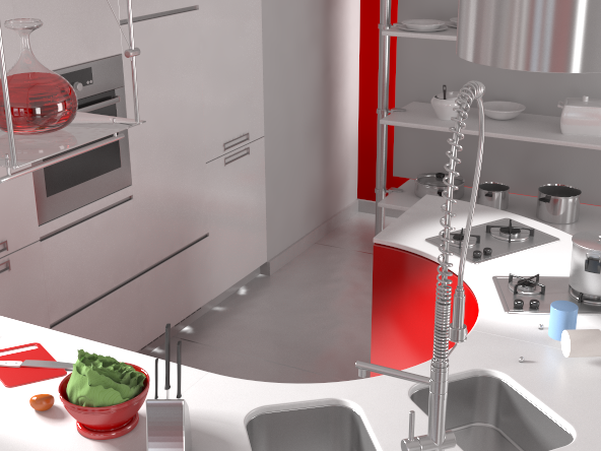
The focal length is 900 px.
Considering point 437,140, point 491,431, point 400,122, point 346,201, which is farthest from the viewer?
point 346,201

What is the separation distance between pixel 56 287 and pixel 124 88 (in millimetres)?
910

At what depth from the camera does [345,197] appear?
20.6 feet

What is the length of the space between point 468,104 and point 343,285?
3.47m

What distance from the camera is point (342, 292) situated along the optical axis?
5.19 m

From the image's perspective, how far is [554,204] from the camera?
4.99 metres

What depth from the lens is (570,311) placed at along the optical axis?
2673 millimetres

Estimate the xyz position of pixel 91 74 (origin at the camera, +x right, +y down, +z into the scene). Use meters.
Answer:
(-0.87, -0.63, 3.74)

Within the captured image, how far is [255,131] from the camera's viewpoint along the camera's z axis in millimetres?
5014

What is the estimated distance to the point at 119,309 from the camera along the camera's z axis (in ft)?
13.7

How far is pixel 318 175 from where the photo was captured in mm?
5826

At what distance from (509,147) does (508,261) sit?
2.30 metres

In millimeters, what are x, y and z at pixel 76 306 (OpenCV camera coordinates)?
(-963, 347, 3891)

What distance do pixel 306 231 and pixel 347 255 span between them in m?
0.32

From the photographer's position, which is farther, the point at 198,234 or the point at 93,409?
the point at 198,234

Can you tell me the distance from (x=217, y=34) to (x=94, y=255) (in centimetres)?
133

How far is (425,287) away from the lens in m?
3.47

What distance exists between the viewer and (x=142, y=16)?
157 inches

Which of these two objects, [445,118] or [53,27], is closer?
[53,27]

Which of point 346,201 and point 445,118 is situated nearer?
point 445,118

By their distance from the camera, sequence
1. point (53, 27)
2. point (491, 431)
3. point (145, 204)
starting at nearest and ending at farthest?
point (491, 431)
point (53, 27)
point (145, 204)

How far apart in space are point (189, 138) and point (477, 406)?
91.1 inches

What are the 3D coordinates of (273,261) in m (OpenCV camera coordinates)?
(-0.16, 0.22, 5.42)
